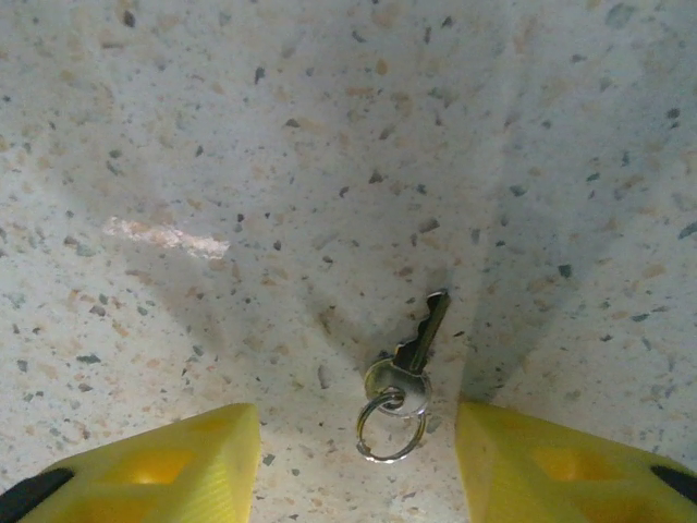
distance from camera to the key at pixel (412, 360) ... 0.09 m
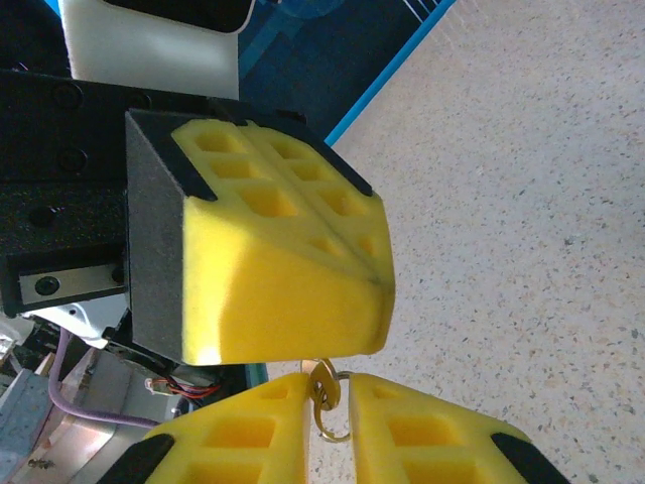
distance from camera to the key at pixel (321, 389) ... 0.09 m
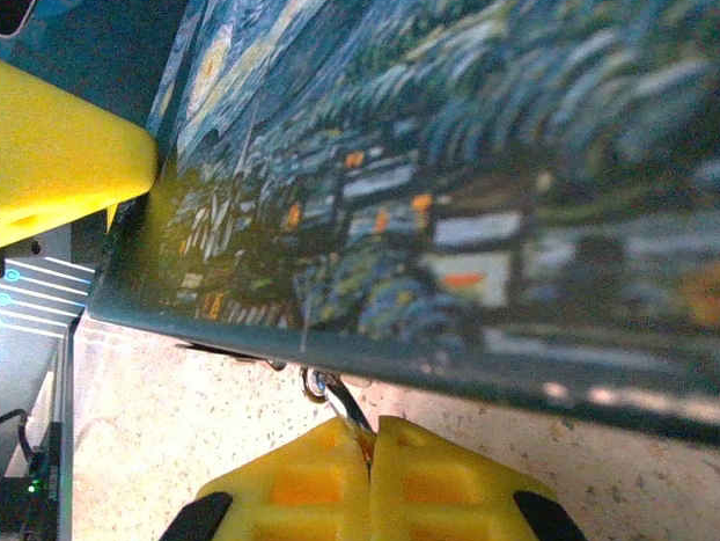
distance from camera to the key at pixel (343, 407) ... 0.09 m
